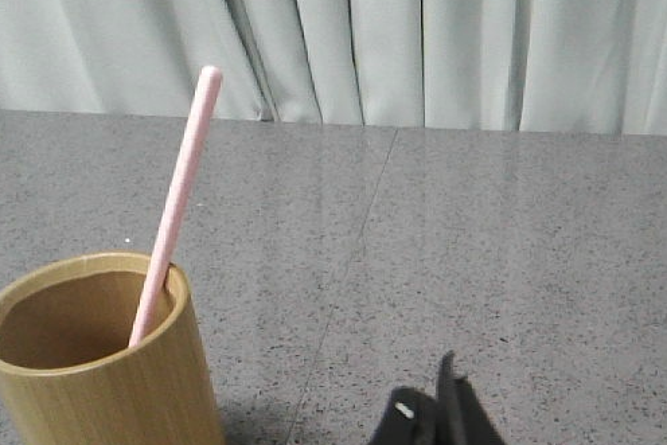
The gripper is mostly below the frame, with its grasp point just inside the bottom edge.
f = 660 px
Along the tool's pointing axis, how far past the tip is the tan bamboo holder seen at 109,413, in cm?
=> 12.3 cm
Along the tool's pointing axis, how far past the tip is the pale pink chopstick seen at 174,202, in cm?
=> 17.3 cm
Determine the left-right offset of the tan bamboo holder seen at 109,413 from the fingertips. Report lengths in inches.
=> Left by 4.9 in
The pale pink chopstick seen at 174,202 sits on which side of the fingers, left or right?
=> Left
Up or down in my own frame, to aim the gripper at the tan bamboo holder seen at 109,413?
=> Down
